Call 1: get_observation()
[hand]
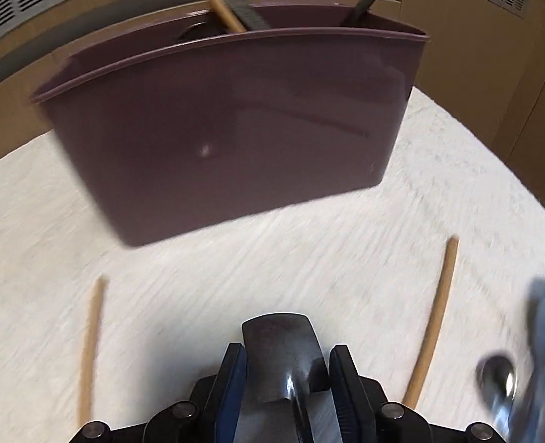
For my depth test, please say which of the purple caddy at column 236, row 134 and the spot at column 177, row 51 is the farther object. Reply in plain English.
I think the purple caddy at column 236, row 134.
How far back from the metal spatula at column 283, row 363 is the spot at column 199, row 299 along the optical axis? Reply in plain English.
Estimated 37 millimeters.
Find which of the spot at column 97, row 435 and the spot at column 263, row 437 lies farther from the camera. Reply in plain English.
The spot at column 263, row 437 is deeper.
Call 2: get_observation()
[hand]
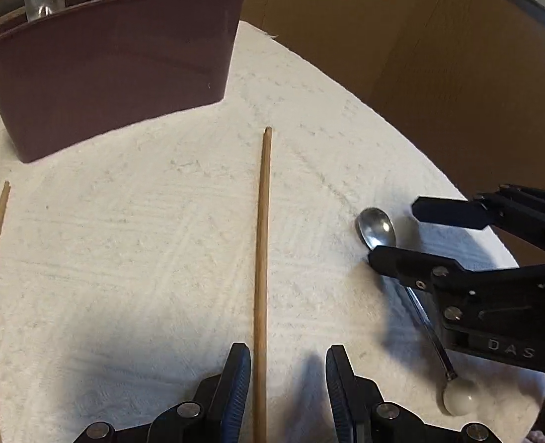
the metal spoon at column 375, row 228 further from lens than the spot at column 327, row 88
no
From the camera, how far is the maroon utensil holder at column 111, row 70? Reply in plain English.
Looks like 169 millimeters.
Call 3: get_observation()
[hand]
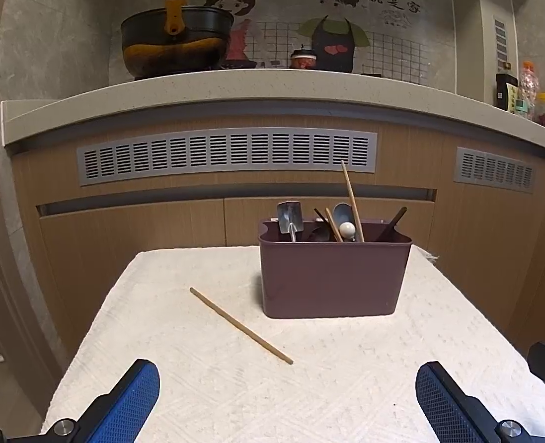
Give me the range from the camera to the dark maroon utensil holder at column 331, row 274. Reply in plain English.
About 353 millimeters from the camera.
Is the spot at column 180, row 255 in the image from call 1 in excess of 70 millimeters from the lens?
yes
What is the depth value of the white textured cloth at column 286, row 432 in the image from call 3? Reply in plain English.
Maybe 212 millimeters.
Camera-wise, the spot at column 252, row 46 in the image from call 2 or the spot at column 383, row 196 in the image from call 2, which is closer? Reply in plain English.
Looks like the spot at column 383, row 196 in the image from call 2.
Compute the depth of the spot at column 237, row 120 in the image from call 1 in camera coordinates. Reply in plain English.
Maybe 129 millimeters.
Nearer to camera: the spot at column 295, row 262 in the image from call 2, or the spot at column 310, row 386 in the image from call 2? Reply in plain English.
Going with the spot at column 310, row 386 in the image from call 2.
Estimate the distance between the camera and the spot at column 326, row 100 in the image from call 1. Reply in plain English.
Depth: 134 millimeters.
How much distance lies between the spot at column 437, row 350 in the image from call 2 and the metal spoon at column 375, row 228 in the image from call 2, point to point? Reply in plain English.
roughly 84 millimeters
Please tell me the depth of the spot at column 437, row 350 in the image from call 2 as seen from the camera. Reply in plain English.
Estimated at 147 millimeters.
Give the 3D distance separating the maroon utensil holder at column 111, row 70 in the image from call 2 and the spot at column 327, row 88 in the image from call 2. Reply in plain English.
Roughly 217 millimeters.
